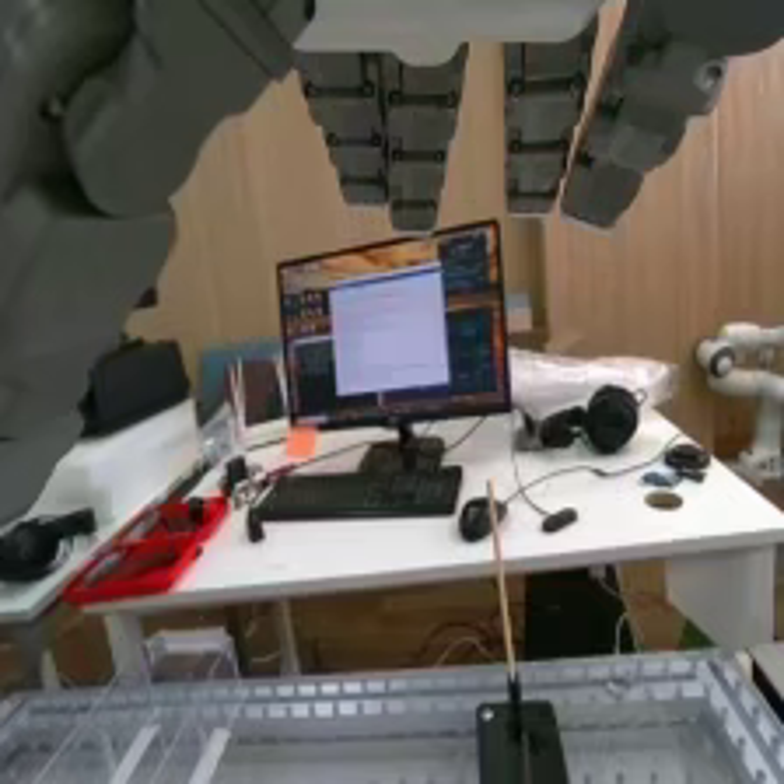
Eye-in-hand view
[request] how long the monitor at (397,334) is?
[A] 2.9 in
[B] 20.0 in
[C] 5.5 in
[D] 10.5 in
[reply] B
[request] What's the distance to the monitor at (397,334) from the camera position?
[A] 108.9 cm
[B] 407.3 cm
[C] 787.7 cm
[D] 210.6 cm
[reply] A
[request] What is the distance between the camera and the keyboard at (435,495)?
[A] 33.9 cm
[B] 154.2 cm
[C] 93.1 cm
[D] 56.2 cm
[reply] C
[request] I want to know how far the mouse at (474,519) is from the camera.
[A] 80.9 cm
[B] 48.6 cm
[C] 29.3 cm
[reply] A
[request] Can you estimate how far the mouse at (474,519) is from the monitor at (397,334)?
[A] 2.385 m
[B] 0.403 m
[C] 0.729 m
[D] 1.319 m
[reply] B
